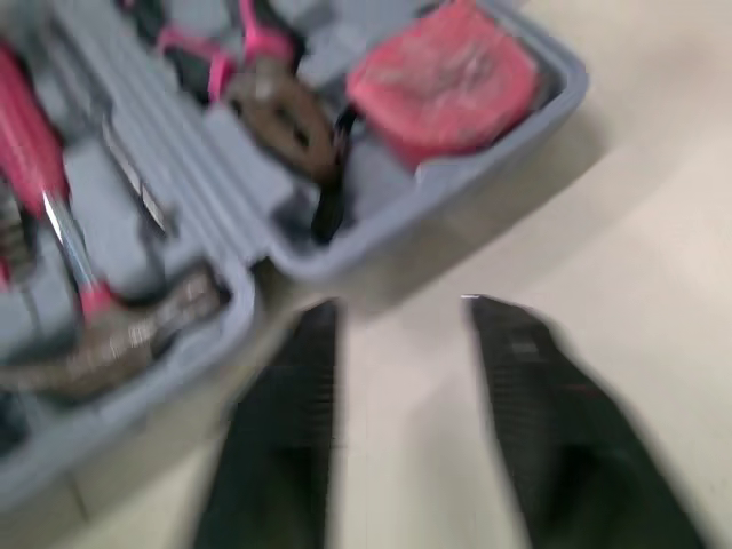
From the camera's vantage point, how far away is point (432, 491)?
121mm

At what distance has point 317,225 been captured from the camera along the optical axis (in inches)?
5.70

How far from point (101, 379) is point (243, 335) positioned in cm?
4.7

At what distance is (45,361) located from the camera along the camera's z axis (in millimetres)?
146

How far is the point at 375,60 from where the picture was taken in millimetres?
161

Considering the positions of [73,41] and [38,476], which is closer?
[38,476]

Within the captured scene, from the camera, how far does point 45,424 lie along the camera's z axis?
13.9 cm

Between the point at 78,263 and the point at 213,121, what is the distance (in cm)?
7.0

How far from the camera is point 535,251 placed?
0.14 meters

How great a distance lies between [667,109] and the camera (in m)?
0.15

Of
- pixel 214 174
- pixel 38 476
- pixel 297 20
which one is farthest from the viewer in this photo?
pixel 297 20

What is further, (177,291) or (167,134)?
(167,134)

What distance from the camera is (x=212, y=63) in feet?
0.58

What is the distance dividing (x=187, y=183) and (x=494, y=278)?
11.1 cm

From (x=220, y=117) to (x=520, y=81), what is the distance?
0.355ft

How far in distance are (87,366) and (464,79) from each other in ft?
0.50

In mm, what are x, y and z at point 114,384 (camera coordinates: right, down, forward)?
(-78, 34, 137)

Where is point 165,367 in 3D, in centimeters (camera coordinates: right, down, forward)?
(-6.2, 2.8, 13.5)

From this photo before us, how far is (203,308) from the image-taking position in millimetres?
140

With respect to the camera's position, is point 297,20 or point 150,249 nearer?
point 150,249

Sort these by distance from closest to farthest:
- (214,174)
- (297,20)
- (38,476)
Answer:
1. (38,476)
2. (214,174)
3. (297,20)

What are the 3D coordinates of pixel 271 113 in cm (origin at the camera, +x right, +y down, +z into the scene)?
(-3.5, -5.9, 16.4)

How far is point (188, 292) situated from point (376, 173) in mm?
73
